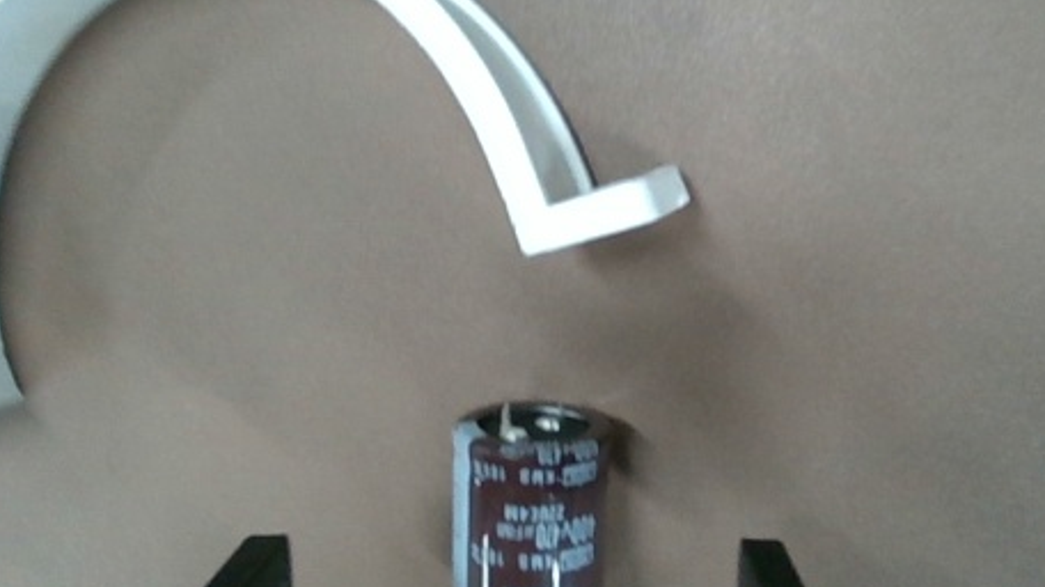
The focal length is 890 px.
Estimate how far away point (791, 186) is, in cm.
16.6
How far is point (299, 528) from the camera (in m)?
0.205
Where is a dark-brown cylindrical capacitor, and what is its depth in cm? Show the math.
Position in the image: (530, 542)
Opposite edges: (452, 536), (598, 549)
Span in pixels = sqrt((598 - 452)^2 + (549 - 536)^2) = 147 px
Actual span: about 2.8 cm
Depth = focal length * actual span / span in pixels = 890 * 2.8 / 147 = 17.0 cm
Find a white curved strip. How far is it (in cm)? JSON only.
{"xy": [30, 19], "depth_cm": 18.9}
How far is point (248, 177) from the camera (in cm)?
19.6
